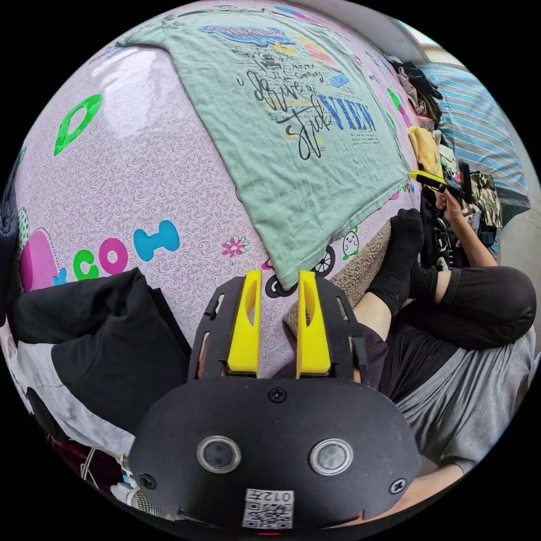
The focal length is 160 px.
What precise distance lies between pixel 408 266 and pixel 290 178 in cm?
32.5

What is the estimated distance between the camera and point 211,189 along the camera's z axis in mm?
159

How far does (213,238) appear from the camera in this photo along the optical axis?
6.92 inches

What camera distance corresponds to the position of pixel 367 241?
12.08 inches

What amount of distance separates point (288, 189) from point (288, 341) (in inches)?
9.85

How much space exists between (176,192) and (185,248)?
0.214 ft

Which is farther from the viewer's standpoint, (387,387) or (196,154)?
(387,387)

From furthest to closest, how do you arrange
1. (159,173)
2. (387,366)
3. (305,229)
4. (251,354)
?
1. (387,366)
2. (305,229)
3. (159,173)
4. (251,354)

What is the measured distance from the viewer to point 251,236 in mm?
194

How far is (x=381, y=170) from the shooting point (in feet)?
0.907

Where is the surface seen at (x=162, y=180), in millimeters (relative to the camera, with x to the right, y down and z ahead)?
(-120, -103, 132)

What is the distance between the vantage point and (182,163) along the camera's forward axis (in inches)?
5.34

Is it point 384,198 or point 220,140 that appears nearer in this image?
point 220,140

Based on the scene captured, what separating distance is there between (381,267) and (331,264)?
6.61 inches

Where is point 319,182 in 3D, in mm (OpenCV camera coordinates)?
(73, -141, 215)

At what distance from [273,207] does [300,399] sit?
200mm

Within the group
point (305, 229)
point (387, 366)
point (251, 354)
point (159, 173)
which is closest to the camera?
point (251, 354)

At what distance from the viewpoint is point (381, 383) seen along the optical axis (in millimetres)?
242

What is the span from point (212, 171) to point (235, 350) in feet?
0.602

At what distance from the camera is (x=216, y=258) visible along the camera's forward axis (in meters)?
0.183

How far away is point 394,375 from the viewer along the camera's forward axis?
0.807 feet

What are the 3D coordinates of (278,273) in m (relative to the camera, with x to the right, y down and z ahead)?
(0.008, -0.002, 0.218)

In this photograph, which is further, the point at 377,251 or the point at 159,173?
the point at 377,251
